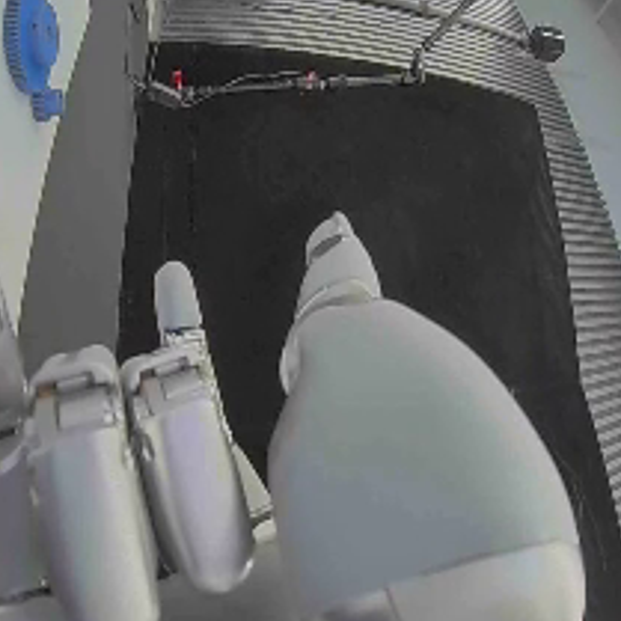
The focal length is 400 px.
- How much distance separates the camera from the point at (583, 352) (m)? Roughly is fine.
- about 1.23 m
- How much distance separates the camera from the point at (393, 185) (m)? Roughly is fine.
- about 1.15 m
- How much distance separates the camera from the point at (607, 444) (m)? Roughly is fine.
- about 1.15 m
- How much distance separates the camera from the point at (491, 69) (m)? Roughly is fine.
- about 1.50 m
